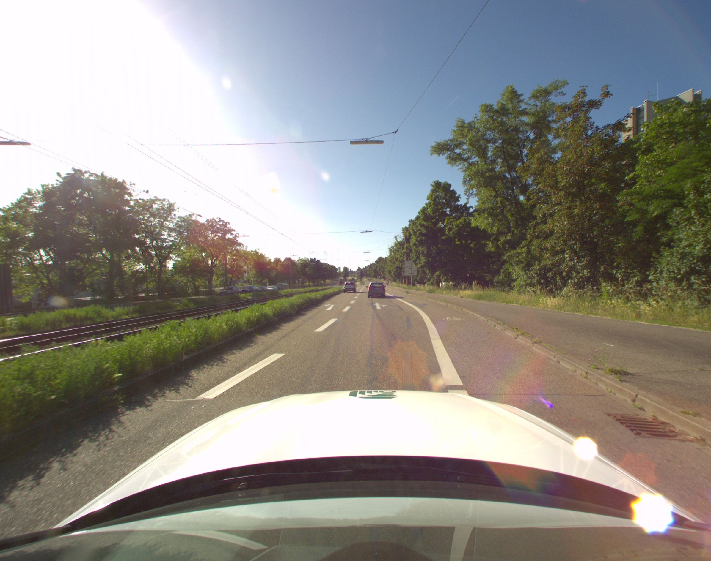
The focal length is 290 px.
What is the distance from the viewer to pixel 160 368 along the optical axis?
5077mm

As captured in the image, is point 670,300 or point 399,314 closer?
point 670,300

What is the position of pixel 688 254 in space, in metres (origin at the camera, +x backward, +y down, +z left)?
(-7.77, -0.72, -9.51)

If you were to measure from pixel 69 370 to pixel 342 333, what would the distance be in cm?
592

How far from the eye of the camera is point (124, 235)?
37.2 meters

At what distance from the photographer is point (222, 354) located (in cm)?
665

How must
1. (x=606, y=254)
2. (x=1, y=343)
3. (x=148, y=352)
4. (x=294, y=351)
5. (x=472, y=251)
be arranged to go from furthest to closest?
1. (x=472, y=251)
2. (x=606, y=254)
3. (x=1, y=343)
4. (x=294, y=351)
5. (x=148, y=352)

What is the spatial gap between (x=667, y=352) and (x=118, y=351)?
9.38 metres

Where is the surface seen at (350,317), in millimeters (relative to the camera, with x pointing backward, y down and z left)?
(-12192, 1555, 167)

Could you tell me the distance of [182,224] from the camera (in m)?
36.4

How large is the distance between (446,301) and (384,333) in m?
10.5

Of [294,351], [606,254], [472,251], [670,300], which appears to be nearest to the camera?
[294,351]

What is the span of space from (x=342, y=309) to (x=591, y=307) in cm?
1084

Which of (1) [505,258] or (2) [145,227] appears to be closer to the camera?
(1) [505,258]

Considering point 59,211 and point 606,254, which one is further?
point 59,211

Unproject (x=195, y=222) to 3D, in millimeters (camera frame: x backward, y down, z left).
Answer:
(-38003, -7260, 20374)

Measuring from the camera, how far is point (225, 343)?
713 cm

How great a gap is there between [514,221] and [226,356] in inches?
1368

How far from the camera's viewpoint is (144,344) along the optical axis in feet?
16.6

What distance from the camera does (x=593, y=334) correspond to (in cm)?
665

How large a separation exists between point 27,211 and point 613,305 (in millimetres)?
52216

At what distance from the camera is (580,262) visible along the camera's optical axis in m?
12.0

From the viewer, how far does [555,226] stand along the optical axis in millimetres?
12501
